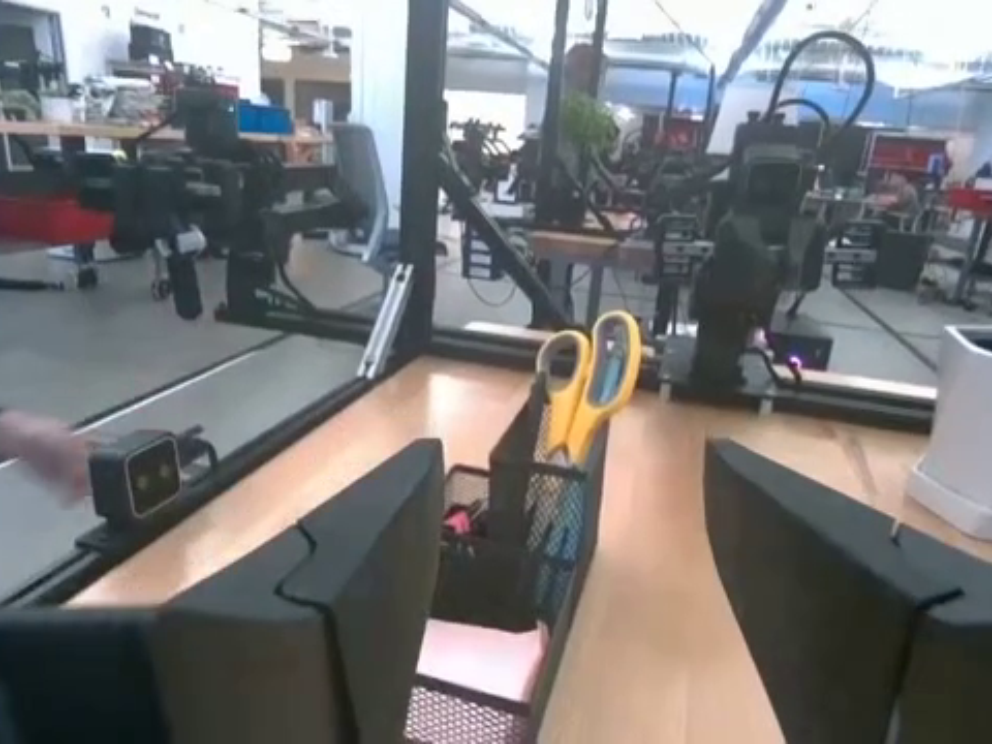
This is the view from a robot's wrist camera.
What's the planar correction from the current tool axis to the organizer located at (507, 579)? Tell me briefly. -> That's 15mm to the left and 162mm down.
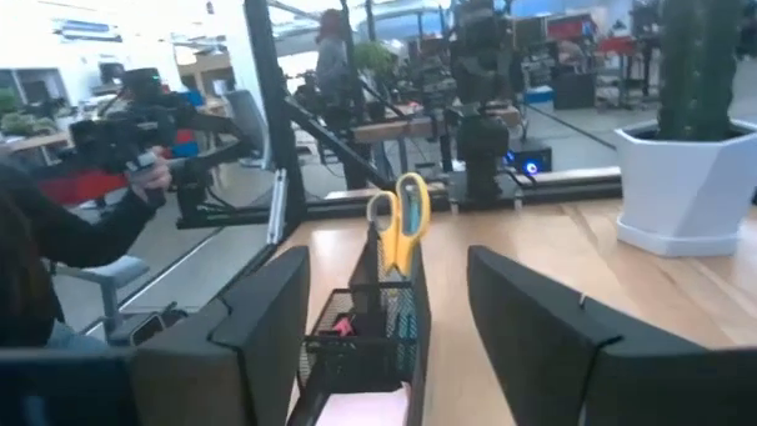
What's the planar correction from the current tool axis to the organizer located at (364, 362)? Tell me briefly. -> That's 6mm to the left and 172mm down.
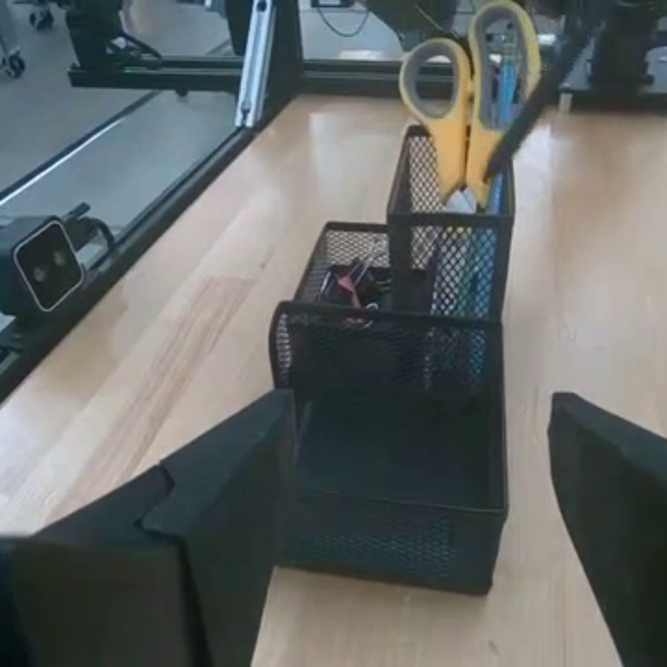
What's the planar correction from the current tool axis to the organizer located at (449, 243)? Tell me briefly. -> That's 24mm to the right and 0mm up.
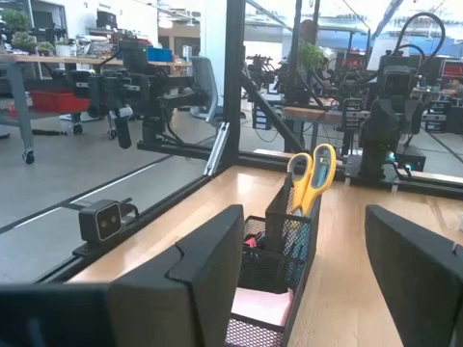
What's the planar correction from the current tool axis to the organizer located at (273, 271)? Tell me briefly. -> That's 15mm to the left and 158mm down.
